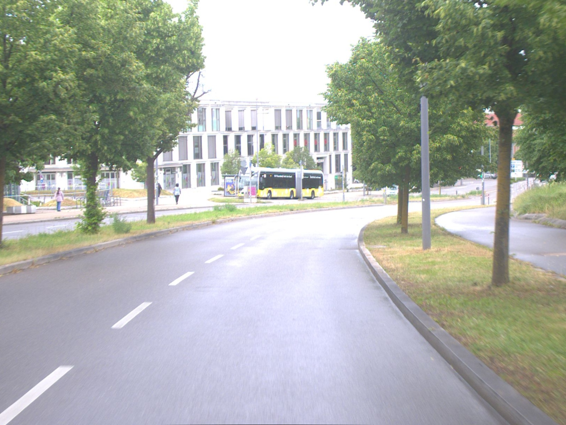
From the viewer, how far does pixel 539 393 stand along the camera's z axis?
8435 millimetres

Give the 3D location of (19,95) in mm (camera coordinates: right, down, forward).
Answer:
(-5518, -2445, 25308)

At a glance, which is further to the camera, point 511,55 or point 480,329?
point 511,55

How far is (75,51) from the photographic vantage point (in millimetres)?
24450

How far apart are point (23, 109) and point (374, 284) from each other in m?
9.58

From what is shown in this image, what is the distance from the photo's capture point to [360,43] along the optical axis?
1358 inches

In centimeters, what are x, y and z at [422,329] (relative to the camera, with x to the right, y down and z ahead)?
(152, 127, 1326)

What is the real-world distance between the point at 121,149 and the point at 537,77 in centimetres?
2107

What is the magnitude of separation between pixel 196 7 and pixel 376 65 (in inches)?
213

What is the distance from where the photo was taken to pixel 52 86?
24.3 meters

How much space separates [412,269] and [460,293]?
555 cm

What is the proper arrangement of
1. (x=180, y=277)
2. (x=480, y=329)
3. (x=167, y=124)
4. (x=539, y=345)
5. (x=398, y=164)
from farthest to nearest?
(x=167, y=124) → (x=398, y=164) → (x=180, y=277) → (x=480, y=329) → (x=539, y=345)

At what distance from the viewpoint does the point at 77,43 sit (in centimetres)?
2441

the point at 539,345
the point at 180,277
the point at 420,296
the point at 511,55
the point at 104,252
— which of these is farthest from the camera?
the point at 104,252

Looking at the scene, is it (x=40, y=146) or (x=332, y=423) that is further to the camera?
(x=40, y=146)

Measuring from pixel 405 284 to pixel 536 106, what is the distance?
498cm

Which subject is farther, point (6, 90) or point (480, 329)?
point (6, 90)

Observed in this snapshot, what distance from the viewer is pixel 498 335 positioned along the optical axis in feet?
38.8

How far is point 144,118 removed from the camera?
117 ft

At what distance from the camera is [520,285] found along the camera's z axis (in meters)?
16.0

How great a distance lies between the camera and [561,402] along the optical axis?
8.04m

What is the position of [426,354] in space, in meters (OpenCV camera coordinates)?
(1.31, 1.29, 11.11)

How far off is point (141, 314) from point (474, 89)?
4758 mm
